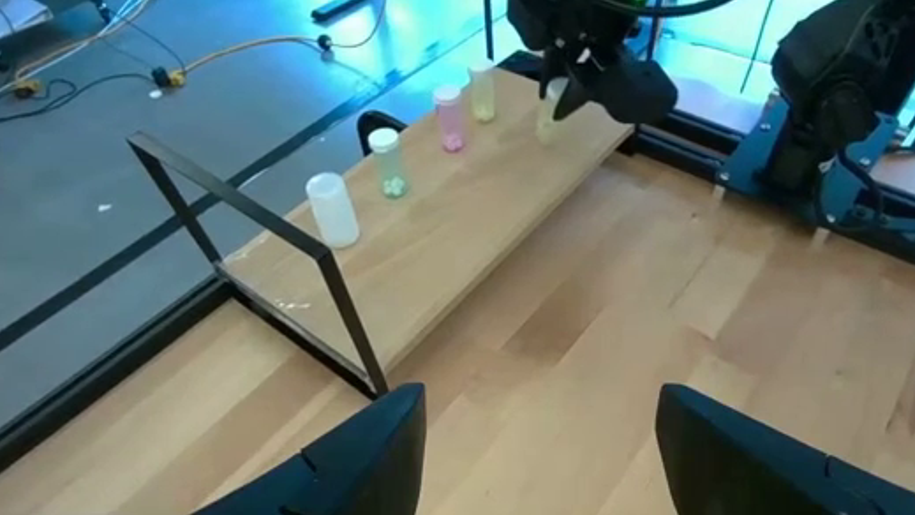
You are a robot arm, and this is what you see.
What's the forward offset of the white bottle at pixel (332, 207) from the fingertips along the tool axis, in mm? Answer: ~384 mm
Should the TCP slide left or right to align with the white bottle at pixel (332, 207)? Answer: Left
